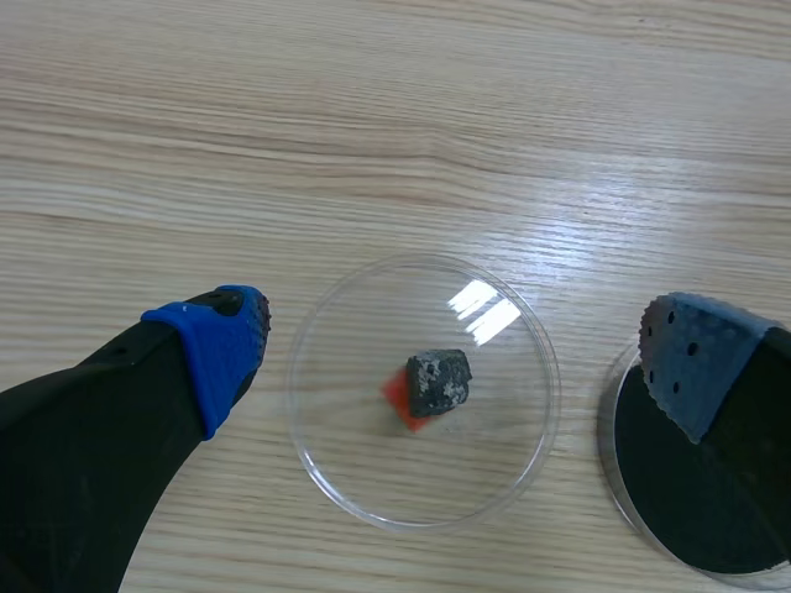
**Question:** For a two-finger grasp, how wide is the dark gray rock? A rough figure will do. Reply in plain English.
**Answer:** The real width of the dark gray rock is roughly 2 centimeters.

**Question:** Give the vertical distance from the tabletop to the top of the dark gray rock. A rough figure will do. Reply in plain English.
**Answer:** Measured up from the tabletop, the highest point of the dark gray rock is at 2 centimeters.

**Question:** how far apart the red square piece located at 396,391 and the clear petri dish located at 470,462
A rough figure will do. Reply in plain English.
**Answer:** A string stretched from the red square piece located at 396,391 to the clear petri dish located at 470,462 would measure 4 centimeters.

